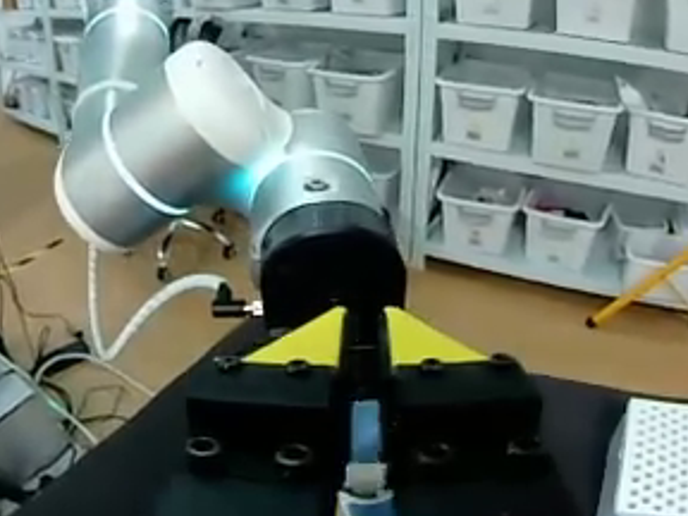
extra camera distance the spot at x=149, y=369 compared to the spot at x=27, y=450:
0.55m.
extra camera distance the spot at x=58, y=13 compared to the spot at x=142, y=252:
0.39m.
extra camera distance the spot at x=665, y=154 compared to the spot at x=113, y=462:
0.89m.
measured distance the spot at x=113, y=462 to the spot at x=142, y=252:
1.81m.
sensor-to-spot at x=574, y=481 distance:
0.41m.
